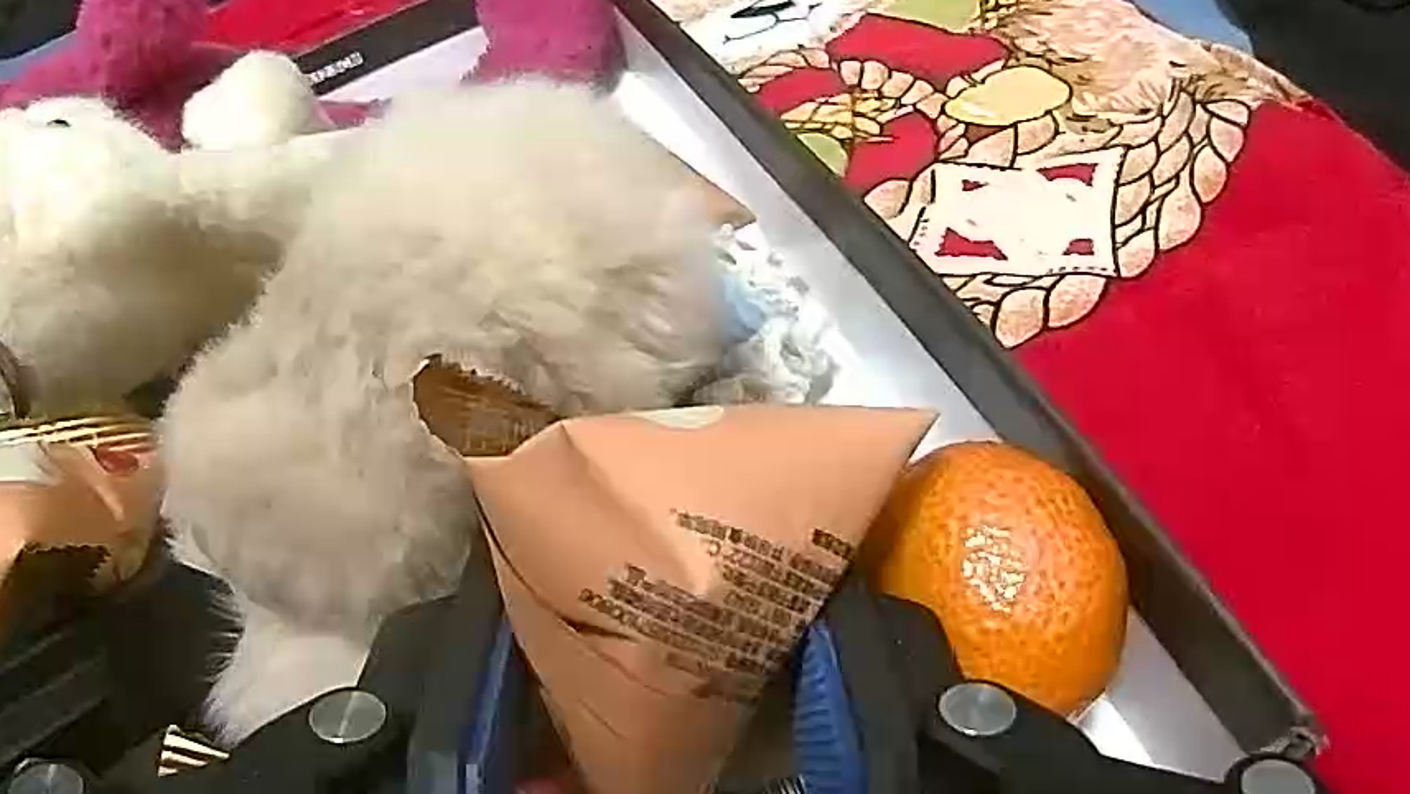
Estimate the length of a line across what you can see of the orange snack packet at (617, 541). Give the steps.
Real size ≈ 3.5 cm
Opposite edges: (478, 458), (793, 647)
Size in pixels = √((793 - 478)² + (647 - 458)²) = 367 px
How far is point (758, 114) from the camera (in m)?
0.208
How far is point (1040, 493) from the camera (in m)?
0.105
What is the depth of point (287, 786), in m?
0.068
